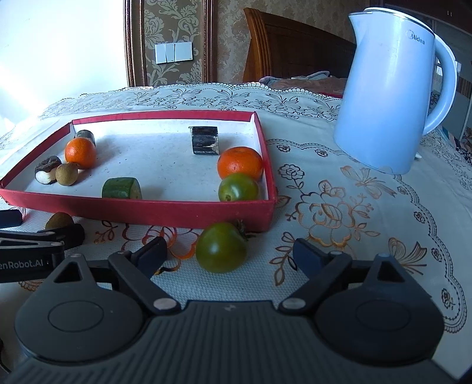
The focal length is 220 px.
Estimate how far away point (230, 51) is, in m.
1.019
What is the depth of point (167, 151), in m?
0.268
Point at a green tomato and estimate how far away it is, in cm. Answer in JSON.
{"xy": [220, 250], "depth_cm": 13.1}
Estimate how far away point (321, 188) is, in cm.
22.1
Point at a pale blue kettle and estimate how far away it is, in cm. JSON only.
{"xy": [384, 119], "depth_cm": 22.9}
